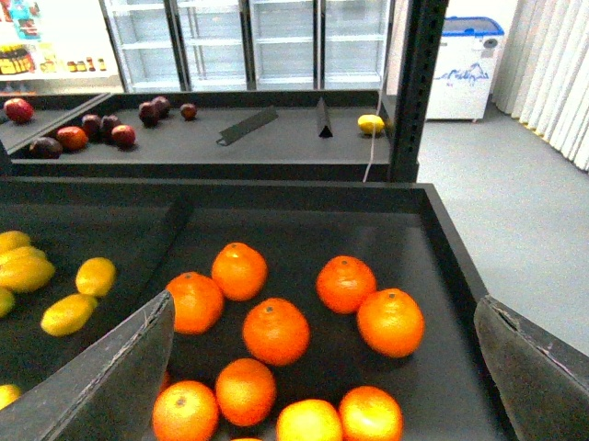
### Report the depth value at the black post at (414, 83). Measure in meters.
I'd estimate 0.734m.

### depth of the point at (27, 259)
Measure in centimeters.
The point at (27, 259) sits about 67.9cm away.

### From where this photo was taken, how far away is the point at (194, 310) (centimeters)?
Depth: 55.5cm.

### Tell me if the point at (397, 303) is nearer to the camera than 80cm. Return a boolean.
true

